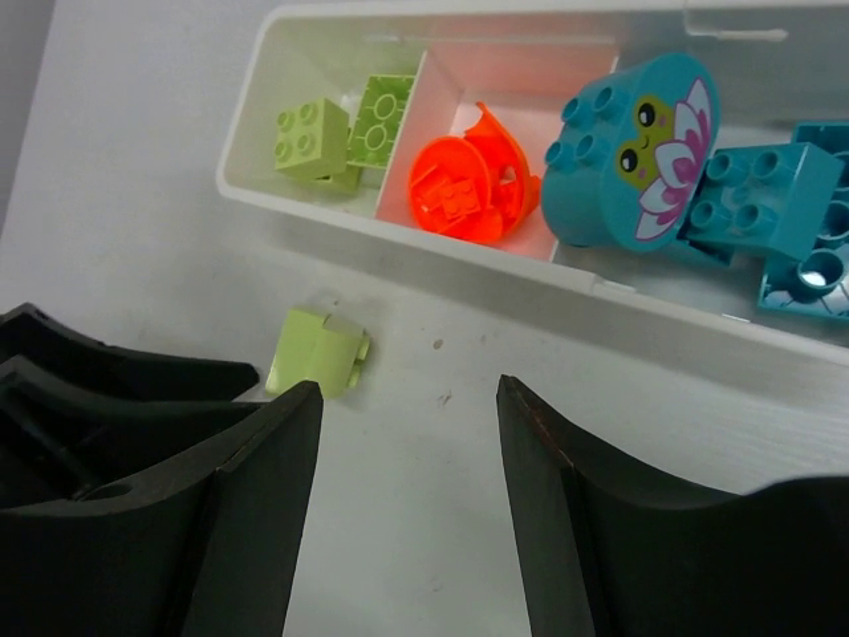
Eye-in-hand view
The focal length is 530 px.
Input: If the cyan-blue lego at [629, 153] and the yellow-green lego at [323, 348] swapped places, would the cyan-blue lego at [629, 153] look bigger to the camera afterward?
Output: no
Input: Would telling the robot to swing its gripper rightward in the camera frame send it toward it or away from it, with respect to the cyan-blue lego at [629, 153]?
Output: toward it
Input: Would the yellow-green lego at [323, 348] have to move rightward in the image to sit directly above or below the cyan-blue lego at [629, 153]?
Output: yes
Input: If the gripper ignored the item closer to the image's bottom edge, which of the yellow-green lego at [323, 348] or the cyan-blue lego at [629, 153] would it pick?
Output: the cyan-blue lego
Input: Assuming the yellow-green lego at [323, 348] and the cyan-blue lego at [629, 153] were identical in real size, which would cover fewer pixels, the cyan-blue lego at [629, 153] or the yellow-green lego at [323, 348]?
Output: the yellow-green lego
